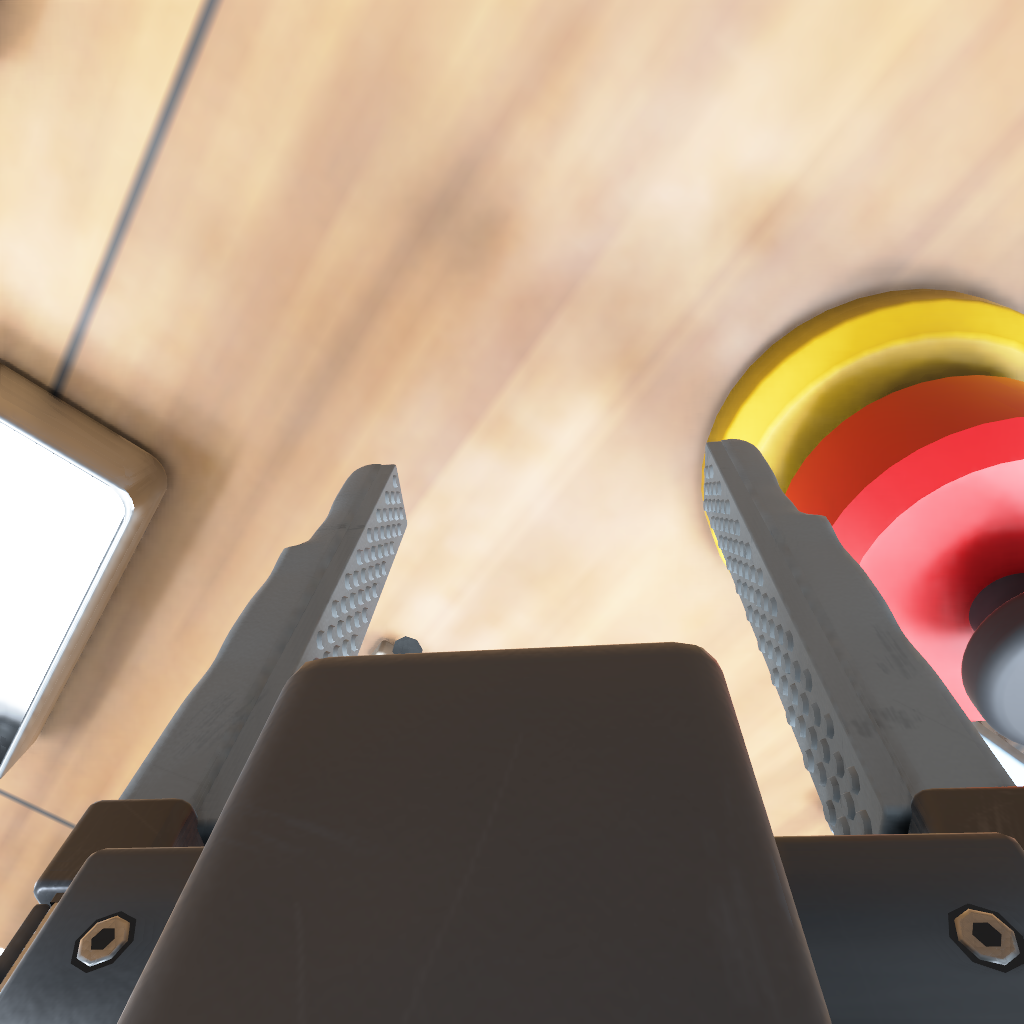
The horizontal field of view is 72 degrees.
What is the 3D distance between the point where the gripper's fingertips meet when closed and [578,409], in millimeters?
81

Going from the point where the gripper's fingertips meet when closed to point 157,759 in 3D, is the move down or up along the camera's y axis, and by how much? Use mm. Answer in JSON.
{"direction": "down", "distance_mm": 37}

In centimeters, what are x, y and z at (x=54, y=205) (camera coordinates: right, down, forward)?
(-14.5, -9.7, 22.5)

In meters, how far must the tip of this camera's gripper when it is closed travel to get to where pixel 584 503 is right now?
0.092

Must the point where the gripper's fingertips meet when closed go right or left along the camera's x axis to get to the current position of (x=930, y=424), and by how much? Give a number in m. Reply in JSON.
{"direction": "right", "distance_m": 0.091}

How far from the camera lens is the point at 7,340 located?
0.810ft

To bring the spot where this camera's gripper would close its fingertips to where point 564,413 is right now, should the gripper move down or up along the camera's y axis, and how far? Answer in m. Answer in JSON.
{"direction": "up", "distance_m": 0.027}

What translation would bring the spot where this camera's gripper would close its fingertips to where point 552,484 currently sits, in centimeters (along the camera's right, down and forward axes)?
(0.6, -0.3, 8.8)

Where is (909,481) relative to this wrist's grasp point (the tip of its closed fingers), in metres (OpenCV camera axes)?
(0.083, -0.001, -0.005)

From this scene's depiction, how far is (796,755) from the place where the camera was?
30.5cm

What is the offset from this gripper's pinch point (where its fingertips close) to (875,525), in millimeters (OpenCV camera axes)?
(77, 10, -1)

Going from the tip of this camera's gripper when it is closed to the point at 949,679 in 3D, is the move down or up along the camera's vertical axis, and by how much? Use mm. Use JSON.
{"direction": "down", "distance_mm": 50}

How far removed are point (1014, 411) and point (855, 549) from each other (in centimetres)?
4.6

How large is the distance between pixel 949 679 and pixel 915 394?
0.243 ft

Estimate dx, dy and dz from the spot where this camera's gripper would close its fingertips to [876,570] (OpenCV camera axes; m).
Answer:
(0.079, 0.021, 0.002)

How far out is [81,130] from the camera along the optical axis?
21.5 cm

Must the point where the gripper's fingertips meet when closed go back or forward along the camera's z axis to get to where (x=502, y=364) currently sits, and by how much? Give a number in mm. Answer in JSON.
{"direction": "forward", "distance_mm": 69}

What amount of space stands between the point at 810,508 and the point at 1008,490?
0.043 meters

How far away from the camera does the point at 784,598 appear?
4.18 inches

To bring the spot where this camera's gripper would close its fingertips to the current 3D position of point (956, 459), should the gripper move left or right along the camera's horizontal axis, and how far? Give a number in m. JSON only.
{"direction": "right", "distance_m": 0.091}
